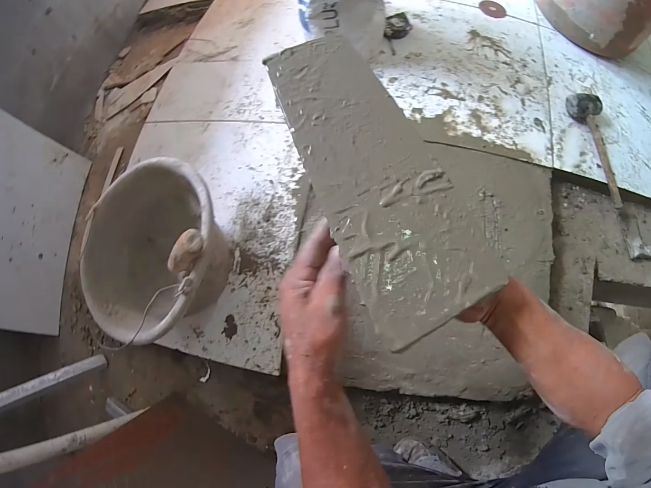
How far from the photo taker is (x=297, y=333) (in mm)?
277

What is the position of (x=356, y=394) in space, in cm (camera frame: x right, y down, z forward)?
(5.0, 28.5, 60.8)

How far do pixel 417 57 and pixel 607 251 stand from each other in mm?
660

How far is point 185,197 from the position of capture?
0.587 m

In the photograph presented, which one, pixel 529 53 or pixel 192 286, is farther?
pixel 529 53

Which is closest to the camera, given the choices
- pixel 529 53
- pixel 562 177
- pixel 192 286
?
pixel 192 286

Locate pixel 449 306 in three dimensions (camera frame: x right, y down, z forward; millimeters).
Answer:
(96, 49, 252)

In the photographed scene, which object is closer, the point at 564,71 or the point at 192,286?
the point at 192,286

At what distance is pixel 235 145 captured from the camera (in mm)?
721

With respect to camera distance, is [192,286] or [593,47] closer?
[192,286]

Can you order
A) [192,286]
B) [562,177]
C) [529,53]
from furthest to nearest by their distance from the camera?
[529,53], [562,177], [192,286]

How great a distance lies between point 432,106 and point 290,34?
43.0cm

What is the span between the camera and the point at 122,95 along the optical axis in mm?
914

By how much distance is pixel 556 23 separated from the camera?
67.3cm

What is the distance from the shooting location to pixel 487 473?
54.9 centimetres

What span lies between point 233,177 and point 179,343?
1.161 feet

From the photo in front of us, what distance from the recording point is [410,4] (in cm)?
76.8

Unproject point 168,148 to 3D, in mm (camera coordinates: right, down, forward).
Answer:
(-397, -232, 761)

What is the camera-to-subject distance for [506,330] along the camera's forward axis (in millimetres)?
288

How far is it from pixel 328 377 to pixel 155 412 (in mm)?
531

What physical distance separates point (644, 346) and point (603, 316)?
45.6 cm

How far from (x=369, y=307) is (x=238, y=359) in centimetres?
44.7

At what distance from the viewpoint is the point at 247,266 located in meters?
0.657
